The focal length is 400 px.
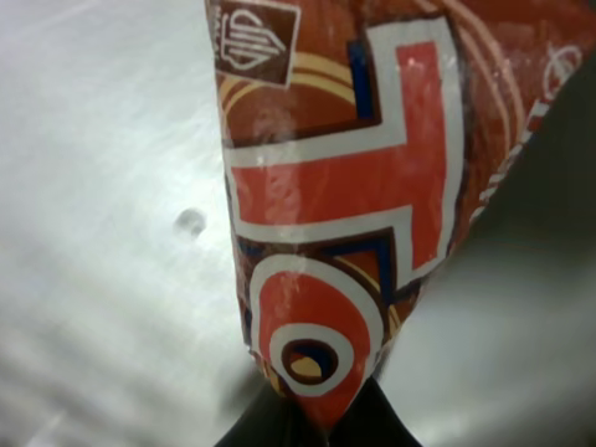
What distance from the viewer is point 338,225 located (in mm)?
55

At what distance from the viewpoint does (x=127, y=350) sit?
13.2cm

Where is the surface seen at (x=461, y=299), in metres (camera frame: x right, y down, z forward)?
(0.040, 0.019, 0.097)

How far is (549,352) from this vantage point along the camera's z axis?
101mm

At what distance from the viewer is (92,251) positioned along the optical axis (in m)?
0.111

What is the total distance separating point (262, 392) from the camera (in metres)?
0.070

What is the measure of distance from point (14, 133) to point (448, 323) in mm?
114

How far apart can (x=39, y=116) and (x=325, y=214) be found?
7.5cm

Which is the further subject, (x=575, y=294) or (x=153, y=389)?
(x=153, y=389)

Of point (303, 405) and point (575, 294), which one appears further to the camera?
point (575, 294)

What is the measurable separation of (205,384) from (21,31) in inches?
4.32

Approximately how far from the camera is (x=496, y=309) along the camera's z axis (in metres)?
0.097

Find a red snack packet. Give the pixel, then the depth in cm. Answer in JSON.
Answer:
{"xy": [335, 186], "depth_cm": 5.3}

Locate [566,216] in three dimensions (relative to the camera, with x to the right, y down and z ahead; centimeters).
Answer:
(5.6, -0.1, 8.2)

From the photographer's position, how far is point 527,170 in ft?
0.258

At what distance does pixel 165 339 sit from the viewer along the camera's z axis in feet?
0.415

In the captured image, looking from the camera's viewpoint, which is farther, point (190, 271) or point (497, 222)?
point (190, 271)

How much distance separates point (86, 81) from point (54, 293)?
0.226 ft
